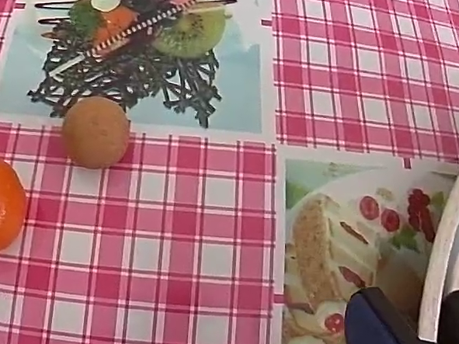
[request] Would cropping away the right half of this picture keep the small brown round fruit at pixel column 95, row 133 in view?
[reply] Yes
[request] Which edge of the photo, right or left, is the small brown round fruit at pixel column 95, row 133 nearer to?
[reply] Left
